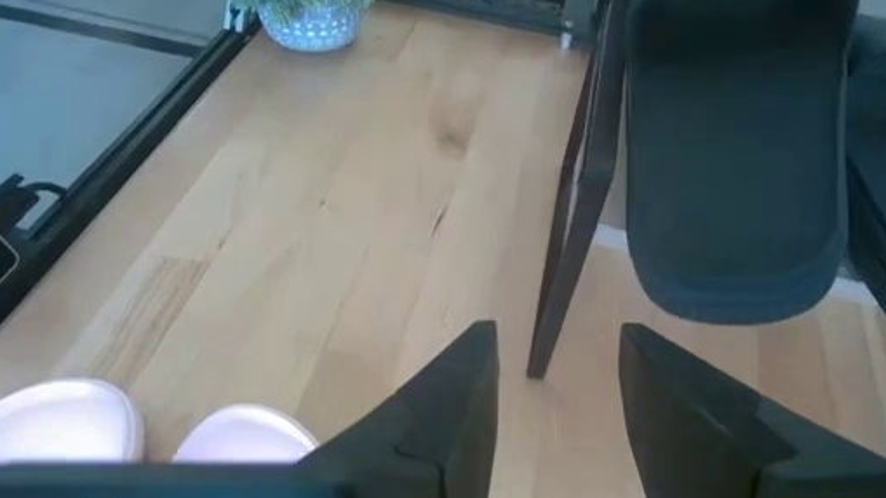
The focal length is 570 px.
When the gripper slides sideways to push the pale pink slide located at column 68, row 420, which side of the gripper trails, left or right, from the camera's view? Right
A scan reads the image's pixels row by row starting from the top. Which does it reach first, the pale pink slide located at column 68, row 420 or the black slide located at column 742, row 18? The black slide
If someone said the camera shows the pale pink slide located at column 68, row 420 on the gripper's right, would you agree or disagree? Disagree
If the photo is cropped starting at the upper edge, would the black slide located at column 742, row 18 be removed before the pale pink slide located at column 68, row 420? Yes
